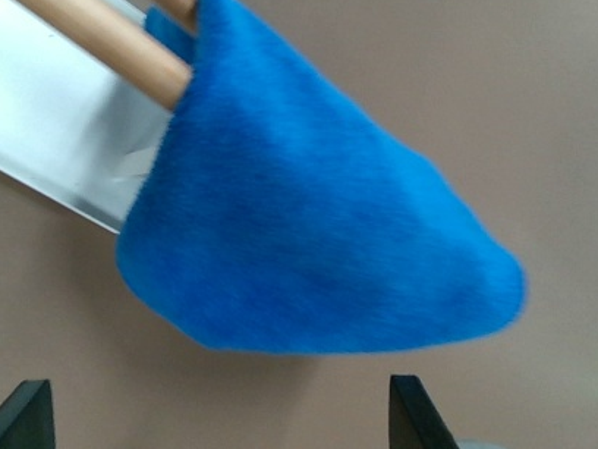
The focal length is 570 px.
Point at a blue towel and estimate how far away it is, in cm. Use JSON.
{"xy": [286, 229], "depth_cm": 19.0}
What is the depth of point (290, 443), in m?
0.337
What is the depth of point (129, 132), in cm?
29.8
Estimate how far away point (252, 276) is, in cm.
20.2
